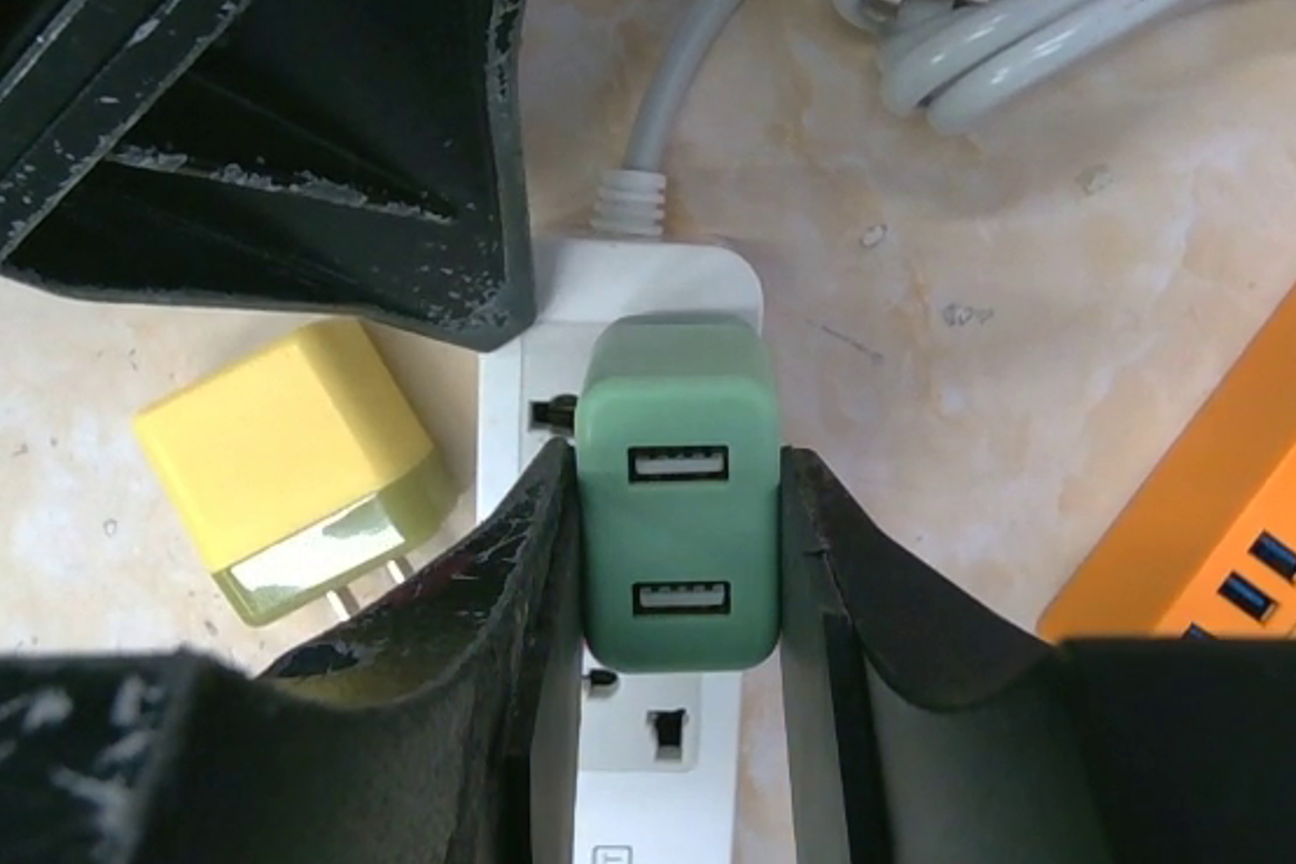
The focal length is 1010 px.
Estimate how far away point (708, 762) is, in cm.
18.4
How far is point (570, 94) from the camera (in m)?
0.20
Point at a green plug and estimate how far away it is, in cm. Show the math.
Pixel: (678, 398)
Endpoints: (582, 493), (776, 493)
Span in the image = 776 − 582 = 194 px
Real span ≈ 2.4 cm
Depth = focal length × real span ÷ span in the image = 1010 × 2.4 ÷ 194 = 12.5 cm
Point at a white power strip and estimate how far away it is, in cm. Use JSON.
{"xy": [659, 778], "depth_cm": 18.5}
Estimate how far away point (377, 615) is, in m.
0.09
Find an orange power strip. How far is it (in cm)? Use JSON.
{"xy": [1236, 554], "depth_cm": 18.6}
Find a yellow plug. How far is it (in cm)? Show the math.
Pixel: (293, 456)
Endpoints: (188, 528), (411, 411)
Span in the image = √((411 − 188)² + (528 − 411)²) = 252 px
Real span ≈ 4.3 cm
Depth = focal length × real span ÷ span in the image = 1010 × 4.3 ÷ 252 = 17.2 cm
